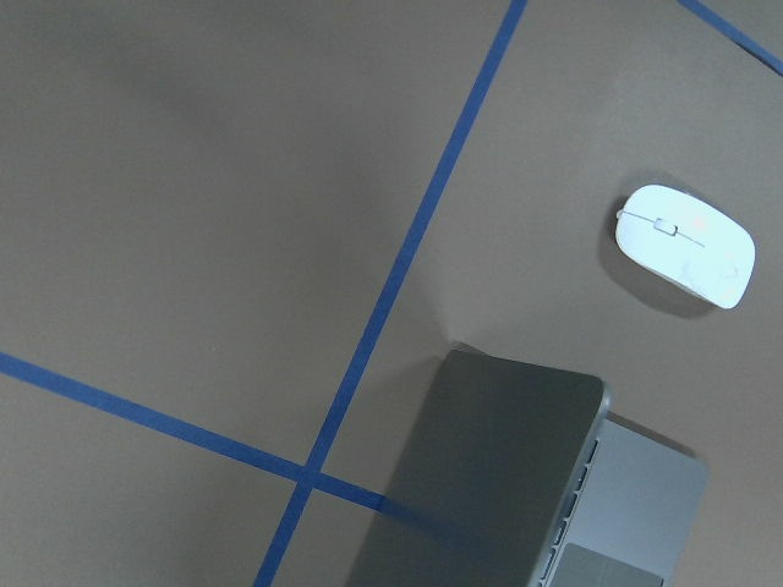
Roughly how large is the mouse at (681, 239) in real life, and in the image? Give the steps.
Actual size ≈ 10.5 cm
Opposite edges: (623, 206), (749, 277)
Size in pixels = √((749 - 623)² + (277 - 206)²) = 145 px
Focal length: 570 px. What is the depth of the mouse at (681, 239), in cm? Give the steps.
Depth = focal length · actual size / size in pixels = 570 · 10.5 / 145 = 41.3 cm
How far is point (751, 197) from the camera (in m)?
0.420
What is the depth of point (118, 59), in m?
0.314
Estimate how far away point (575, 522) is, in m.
0.369
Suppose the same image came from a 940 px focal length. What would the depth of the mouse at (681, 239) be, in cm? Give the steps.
Depth = focal length · actual size / size in pixels = 940 · 10.5 / 145 = 68.1 cm
